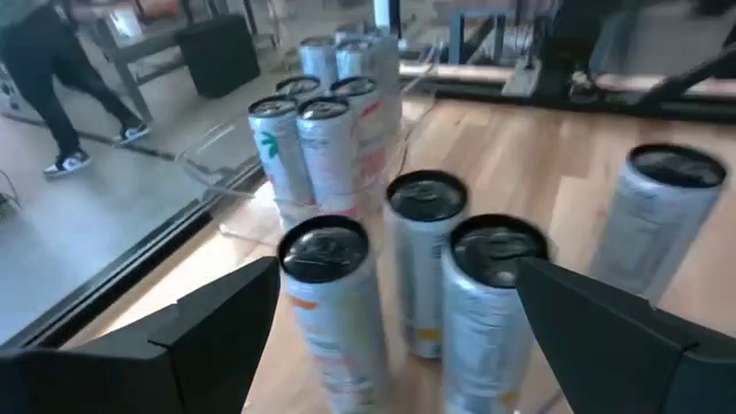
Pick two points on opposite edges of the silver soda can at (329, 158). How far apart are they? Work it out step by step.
Actual span ≈ 5.3 cm
Edges: (306, 161), (358, 155)
Span in pixels = √((358 - 306)² + (161 - 155)²) = 52 px
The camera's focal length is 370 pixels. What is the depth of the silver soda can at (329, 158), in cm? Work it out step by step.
Distance from the camera = focal length × actual span / span in pixels = 370 × 5.3 / 52 = 37.7 cm
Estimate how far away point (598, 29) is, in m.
0.56
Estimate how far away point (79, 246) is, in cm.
195.6
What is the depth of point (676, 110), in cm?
56.9
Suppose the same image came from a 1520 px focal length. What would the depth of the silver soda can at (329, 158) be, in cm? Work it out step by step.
Distance from the camera = focal length × actual span / span in pixels = 1520 × 5.3 / 52 = 154.9 cm
